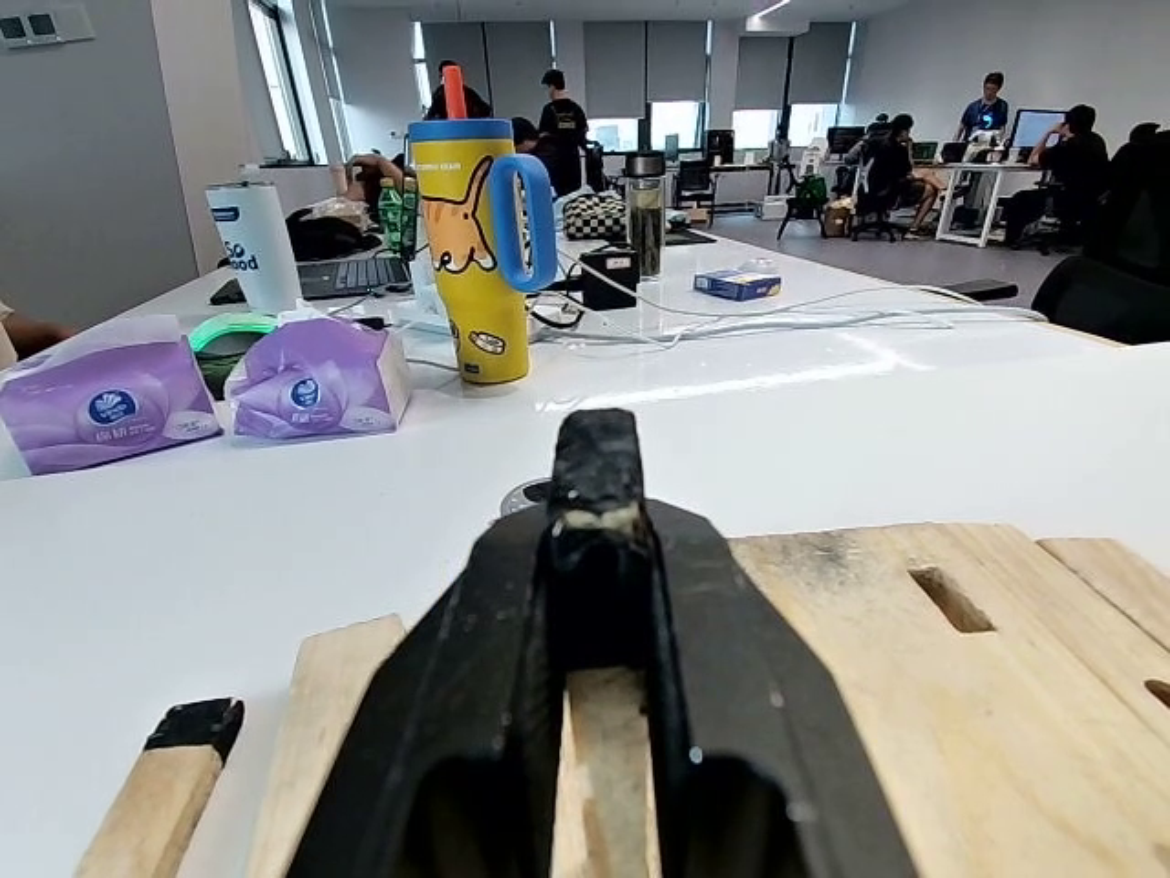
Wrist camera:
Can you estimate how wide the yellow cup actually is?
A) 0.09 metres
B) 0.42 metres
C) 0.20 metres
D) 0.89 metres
A) 0.09 metres

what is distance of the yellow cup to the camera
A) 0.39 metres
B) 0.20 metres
A) 0.39 metres

